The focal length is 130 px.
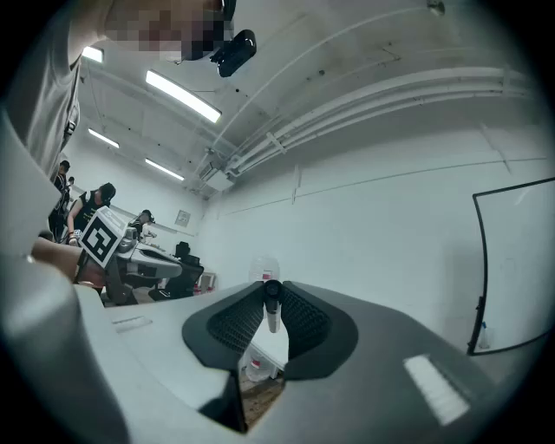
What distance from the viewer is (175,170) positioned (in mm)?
3170

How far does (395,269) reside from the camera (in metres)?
0.722

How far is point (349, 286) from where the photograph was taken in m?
0.914

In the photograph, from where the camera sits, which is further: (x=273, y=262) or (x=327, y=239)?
(x=273, y=262)

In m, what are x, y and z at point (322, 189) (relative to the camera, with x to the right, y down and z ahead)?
(0.510, -0.351, 1.433)

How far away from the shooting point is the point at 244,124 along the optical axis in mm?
2146

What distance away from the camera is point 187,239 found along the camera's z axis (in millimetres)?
4223

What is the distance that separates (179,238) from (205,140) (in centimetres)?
354.7

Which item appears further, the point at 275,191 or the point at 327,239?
the point at 275,191

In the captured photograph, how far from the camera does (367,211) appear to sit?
1018 mm

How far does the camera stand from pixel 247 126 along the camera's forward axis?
7.141 feet

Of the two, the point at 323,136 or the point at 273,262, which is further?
the point at 323,136

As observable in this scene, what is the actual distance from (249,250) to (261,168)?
1680 millimetres

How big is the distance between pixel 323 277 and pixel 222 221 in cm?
268.5

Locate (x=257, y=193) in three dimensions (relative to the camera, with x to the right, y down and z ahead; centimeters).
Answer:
(-37.6, -48.9, 238.2)

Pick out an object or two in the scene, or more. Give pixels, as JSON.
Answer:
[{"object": "marker", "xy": [272, 323]}]

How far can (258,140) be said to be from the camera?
2.086 m

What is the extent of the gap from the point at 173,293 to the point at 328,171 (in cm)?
259.3
